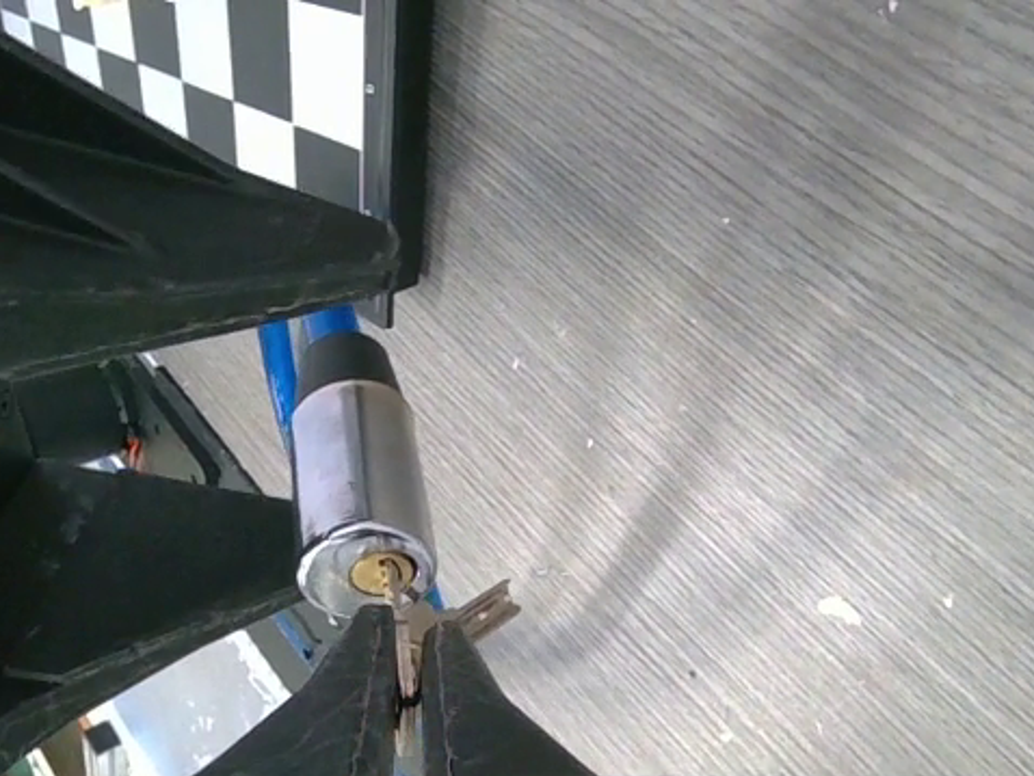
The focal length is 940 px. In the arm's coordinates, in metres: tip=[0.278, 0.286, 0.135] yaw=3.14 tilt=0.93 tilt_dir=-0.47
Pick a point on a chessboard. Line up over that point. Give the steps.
Chessboard: at (286, 81)
Going straight down, the gripper lands at: (815, 433)
Offset right in the picture ≈ -0.179 m
Offset up in the picture ≈ 0.066 m
Picture right, in the arm's axes = (cos(yaw), sin(yaw)) = (cos(3.14), sin(3.14)) = (-1.000, 0.002)
Picture up, in the arm's axes = (-sin(yaw), cos(yaw)) = (-0.002, -1.000)
Move = offset right × picture right + offset up × picture up = -0.179 × (-1.000, 0.002) + 0.066 × (-0.002, -1.000) = (0.179, -0.066) m
New position = tip + move = (0.278, 0.286) + (0.179, -0.066) = (0.457, 0.220) m
Distance to move = √(0.179² + (-0.066)²) = 0.191 m
Lined up already (within 0.02 m)? 0.191 ≥ 0.02, so no
